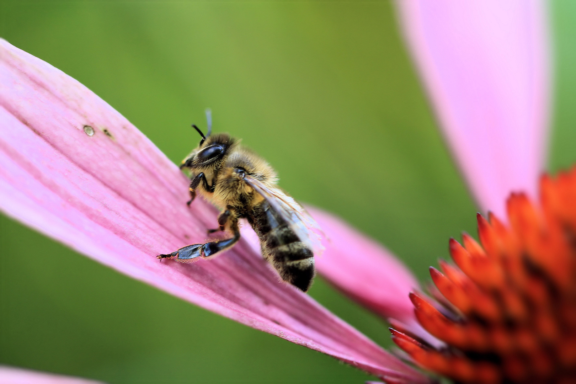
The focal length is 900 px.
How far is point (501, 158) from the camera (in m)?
0.070
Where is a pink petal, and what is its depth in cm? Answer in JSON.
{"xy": [368, 273], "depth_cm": 6.6}
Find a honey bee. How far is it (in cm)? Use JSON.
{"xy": [250, 202], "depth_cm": 5.9}
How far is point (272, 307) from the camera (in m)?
0.055
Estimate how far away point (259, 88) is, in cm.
8.6
